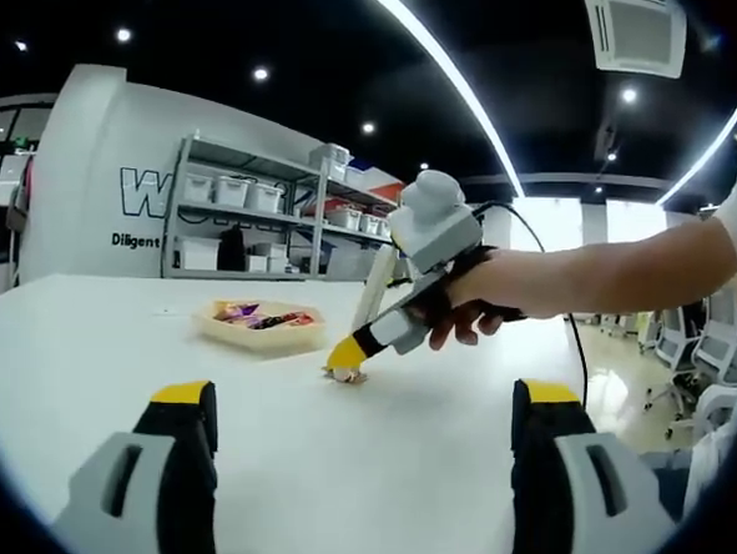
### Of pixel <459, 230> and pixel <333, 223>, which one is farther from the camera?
pixel <333, 223>

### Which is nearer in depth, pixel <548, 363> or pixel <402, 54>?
pixel <548, 363>

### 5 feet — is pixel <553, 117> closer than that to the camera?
no

